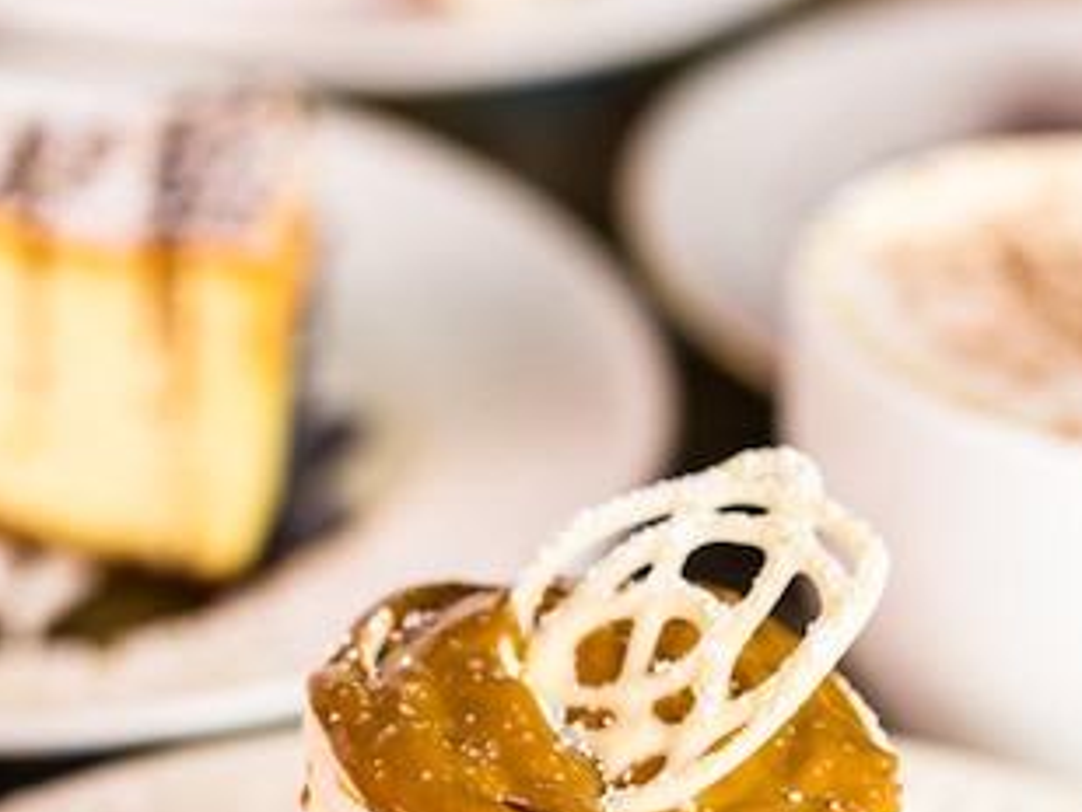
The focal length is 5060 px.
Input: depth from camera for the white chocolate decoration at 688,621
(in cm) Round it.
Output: Roughly 53 cm from the viewpoint.
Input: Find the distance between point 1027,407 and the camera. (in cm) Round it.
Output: The camera is 64 cm from point 1027,407.
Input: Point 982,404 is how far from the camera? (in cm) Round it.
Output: The depth is 64 cm.
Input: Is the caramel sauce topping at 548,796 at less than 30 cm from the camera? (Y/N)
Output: N.
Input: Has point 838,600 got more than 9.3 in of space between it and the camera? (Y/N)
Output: Y.
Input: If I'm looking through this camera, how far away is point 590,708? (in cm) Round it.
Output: It's roughly 52 cm from the lens.
